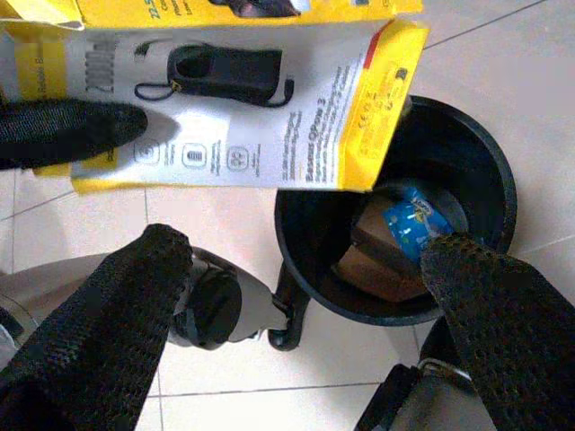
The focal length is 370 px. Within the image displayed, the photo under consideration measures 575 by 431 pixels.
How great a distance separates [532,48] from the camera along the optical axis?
0.58 metres

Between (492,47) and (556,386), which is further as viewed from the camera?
(492,47)

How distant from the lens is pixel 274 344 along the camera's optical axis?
651mm

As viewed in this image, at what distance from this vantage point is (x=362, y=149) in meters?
0.20

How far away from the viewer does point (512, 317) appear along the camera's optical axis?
6.7 cm

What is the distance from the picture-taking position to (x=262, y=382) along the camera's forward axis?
673mm

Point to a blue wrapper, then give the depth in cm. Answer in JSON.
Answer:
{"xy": [408, 222], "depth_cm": 52.5}

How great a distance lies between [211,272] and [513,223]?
11.99 inches

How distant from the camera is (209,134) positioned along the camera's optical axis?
0.18 meters

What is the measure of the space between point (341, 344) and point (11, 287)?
1.634 ft

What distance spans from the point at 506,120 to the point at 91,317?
25.94 inches

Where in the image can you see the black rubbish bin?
(475, 180)

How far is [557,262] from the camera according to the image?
1.726 ft

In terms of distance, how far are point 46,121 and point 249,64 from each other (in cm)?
9.1

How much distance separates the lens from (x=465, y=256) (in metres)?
0.08

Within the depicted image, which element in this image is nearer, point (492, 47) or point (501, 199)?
point (501, 199)

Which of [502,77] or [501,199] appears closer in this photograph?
[501,199]

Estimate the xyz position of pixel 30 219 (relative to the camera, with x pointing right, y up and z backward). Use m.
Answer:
(-0.729, -0.024, -1.022)

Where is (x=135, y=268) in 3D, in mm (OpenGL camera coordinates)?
(-31, -12, -74)
